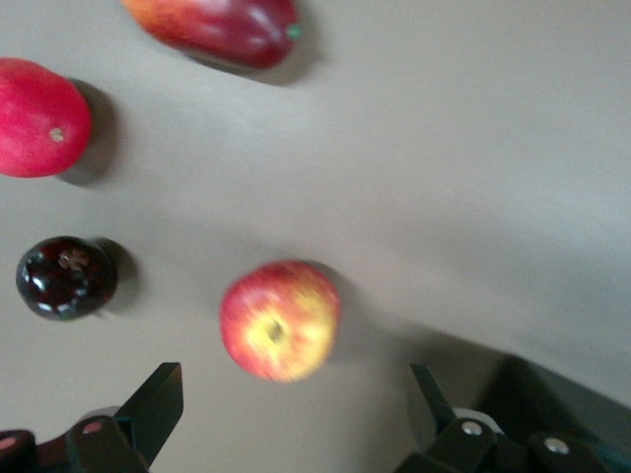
To grasp the red-and-yellow apple at 280,320, what opening width is needed?
0.07 m.

In this picture, how far from the camera is the red-and-yellow apple at 280,320?
0.22 m.

